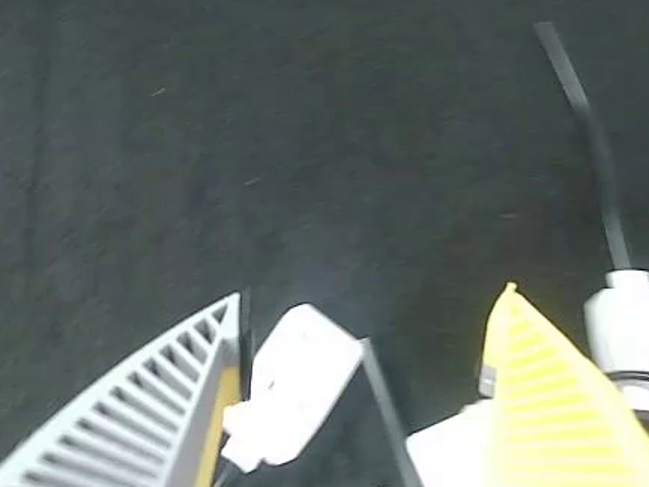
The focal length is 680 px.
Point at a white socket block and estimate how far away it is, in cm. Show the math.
Position in the image: (295, 378)
Edges: (238, 466), (333, 322)
Apparent size = sqrt((333 - 238)**2 + (466 - 322)**2) = 173 px
True size ~ 6.1 cm
Distance from the camera = focal length * true size / apparent size = 680 * 6.1 / 173 = 24.0 cm
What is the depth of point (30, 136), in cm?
29.9
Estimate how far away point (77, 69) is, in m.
0.313
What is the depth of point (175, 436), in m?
0.091
